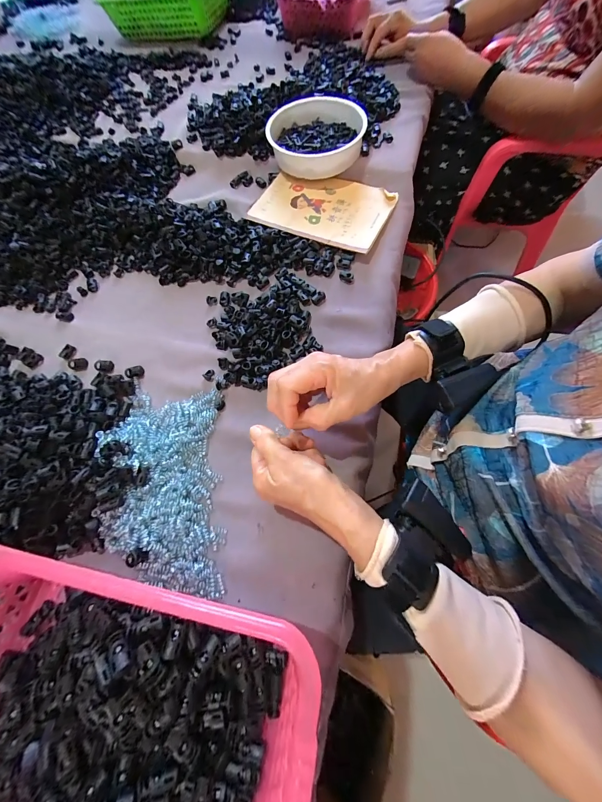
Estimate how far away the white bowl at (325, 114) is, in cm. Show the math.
Opposite edges: (265, 128), (367, 128)
Real span ≈ 17.6 cm
Span in the image = 367 − 265 = 102 px
Focal length ≈ 300 px
Depth = focal length × real span ÷ span in the image = 300 × 17.6 ÷ 102 = 51.8 cm
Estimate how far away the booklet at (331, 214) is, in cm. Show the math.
Opposite edges: (262, 192), (385, 224)
Real span ≈ 20.4 cm
Span in the image = √((385 − 262)² + (224 − 192)²) = 127 px
Depth = focal length × real span ÷ span in the image = 300 × 20.4 ÷ 127 = 48.2 cm
